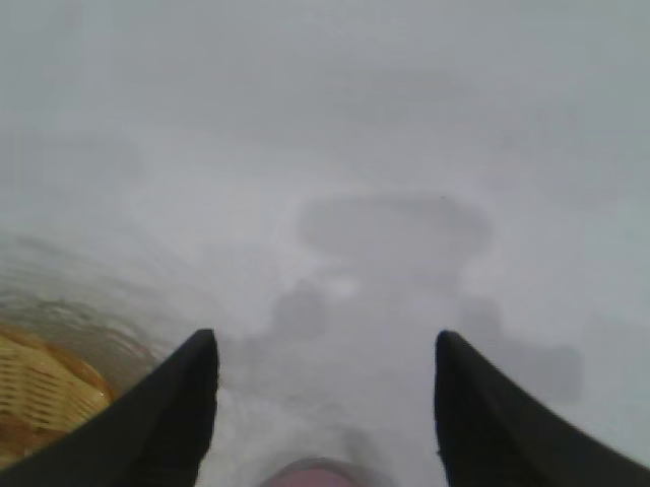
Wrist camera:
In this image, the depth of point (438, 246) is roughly 253 mm.
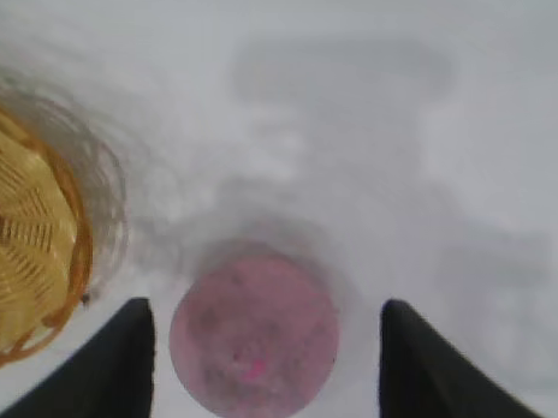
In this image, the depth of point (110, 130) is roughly 273 mm.
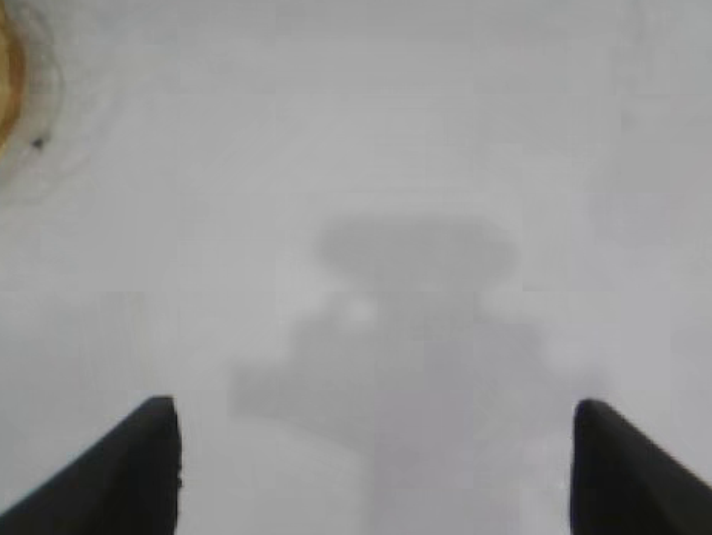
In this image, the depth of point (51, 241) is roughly 373 mm.
